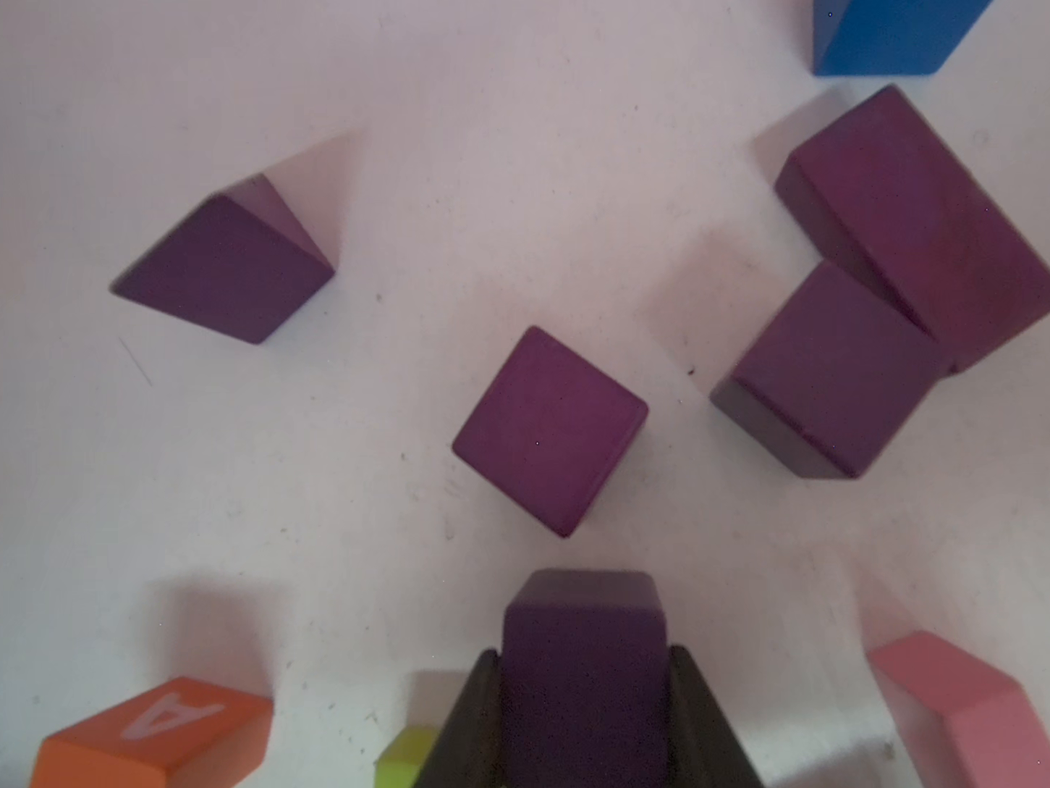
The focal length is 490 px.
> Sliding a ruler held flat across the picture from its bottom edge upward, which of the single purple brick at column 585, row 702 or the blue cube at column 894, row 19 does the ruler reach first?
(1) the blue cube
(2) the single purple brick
(2) the single purple brick
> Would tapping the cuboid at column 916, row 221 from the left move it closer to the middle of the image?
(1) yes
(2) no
(2) no
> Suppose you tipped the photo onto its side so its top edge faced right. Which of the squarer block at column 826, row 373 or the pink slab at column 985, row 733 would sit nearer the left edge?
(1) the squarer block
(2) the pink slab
(2) the pink slab
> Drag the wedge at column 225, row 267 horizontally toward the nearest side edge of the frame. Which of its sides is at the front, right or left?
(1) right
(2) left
(2) left
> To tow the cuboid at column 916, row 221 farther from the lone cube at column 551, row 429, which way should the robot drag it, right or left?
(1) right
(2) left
(1) right
